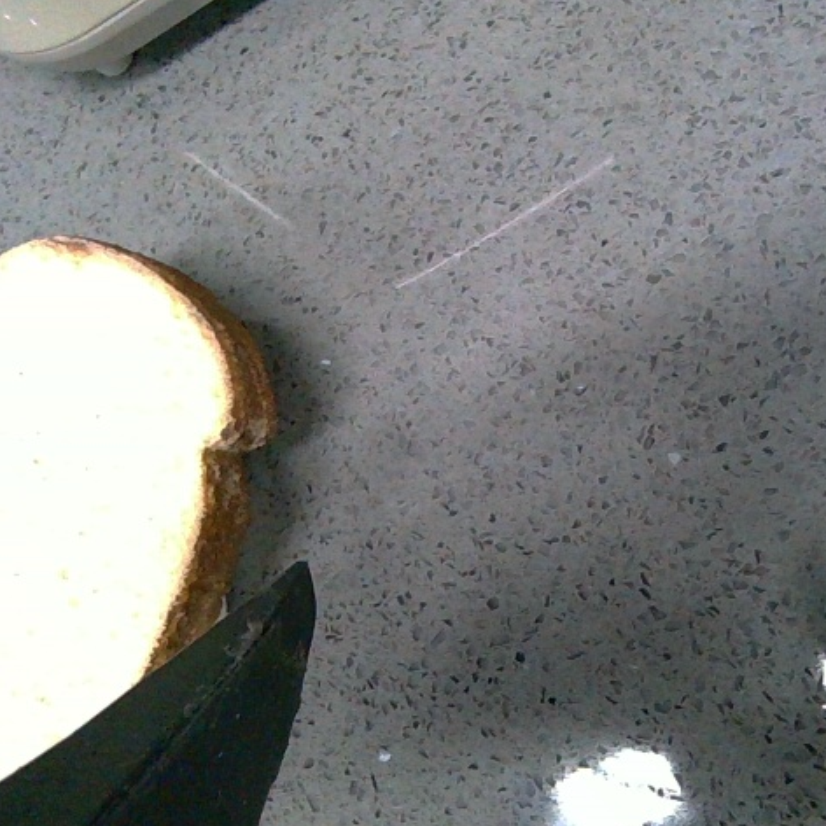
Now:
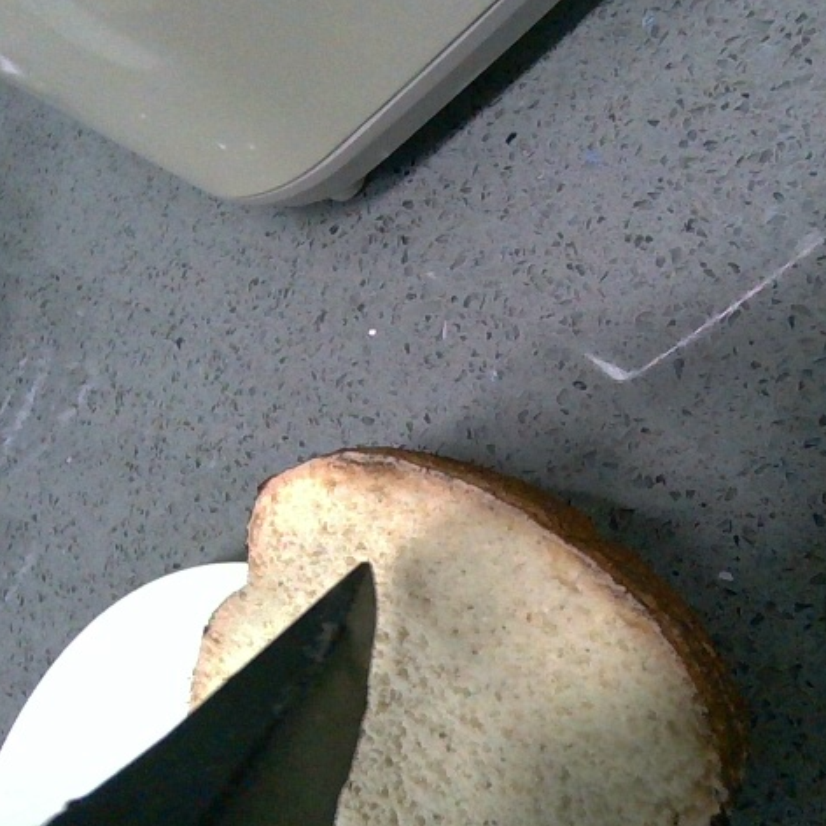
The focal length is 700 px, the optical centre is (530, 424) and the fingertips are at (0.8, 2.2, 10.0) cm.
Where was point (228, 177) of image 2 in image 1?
[7, 36]
